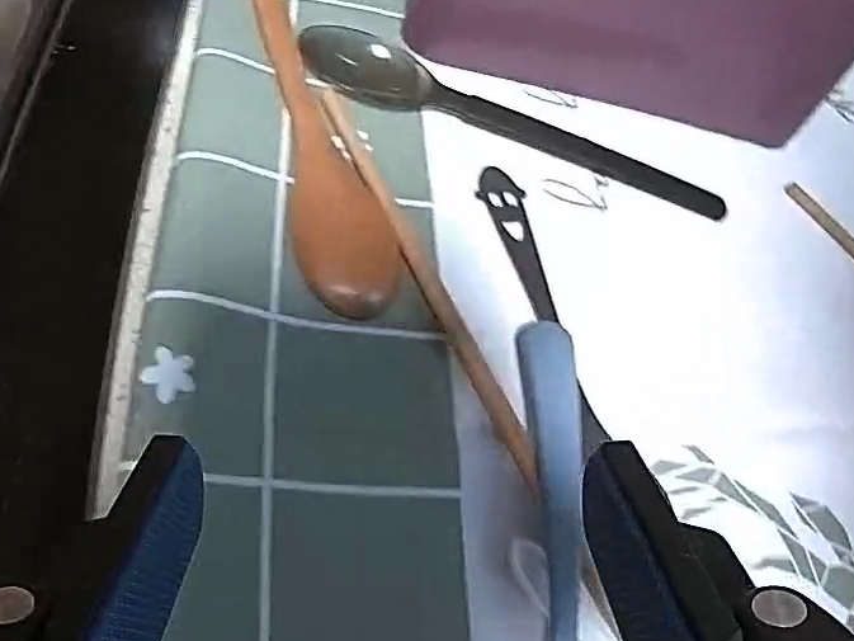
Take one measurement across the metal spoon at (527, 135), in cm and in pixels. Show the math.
Real span ≈ 17.0 cm
Edges: (299, 40), (722, 217)
Span in pixels = √((722 − 299)² + (217 − 40)²) = 459 px
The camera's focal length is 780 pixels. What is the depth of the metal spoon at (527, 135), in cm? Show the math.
Distance from the camera = focal length × real span / span in pixels = 780 × 17.0 / 459 = 28.9 cm
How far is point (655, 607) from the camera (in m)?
0.08
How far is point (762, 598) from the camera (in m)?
0.07
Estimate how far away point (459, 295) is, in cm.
22.9
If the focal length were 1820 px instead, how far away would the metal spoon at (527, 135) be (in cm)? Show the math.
Distance from the camera = focal length × real span / span in pixels = 1820 × 17.0 / 459 = 67.4 cm
